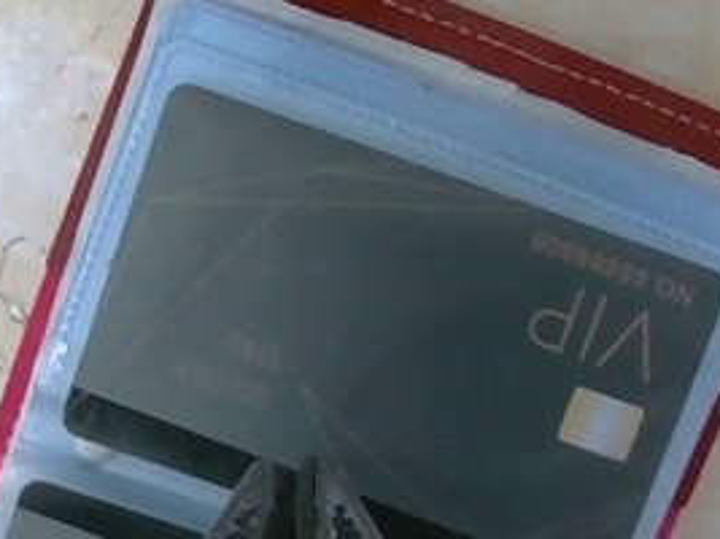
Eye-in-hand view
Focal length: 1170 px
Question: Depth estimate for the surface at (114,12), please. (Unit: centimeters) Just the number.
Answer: 17.7

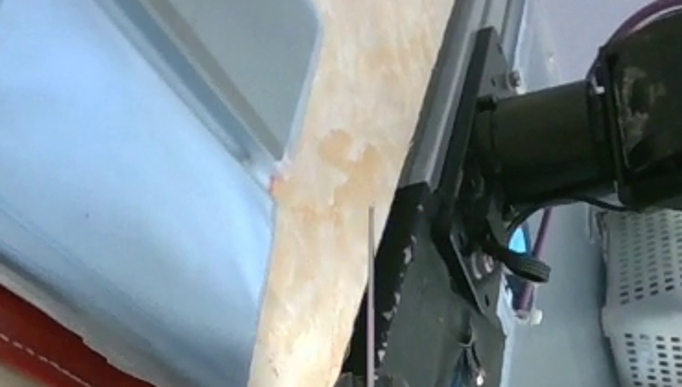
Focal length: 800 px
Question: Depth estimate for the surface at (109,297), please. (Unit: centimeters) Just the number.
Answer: 15.6

